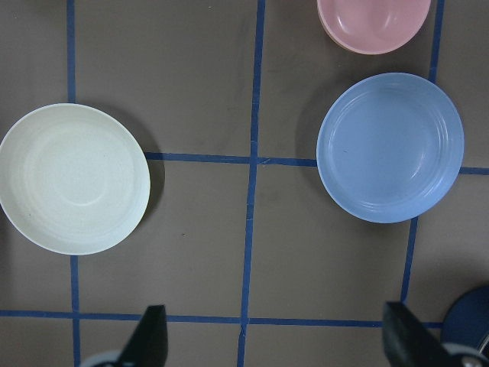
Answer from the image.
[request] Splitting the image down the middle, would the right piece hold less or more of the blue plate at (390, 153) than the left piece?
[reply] more
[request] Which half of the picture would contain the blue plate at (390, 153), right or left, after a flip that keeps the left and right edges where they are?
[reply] right
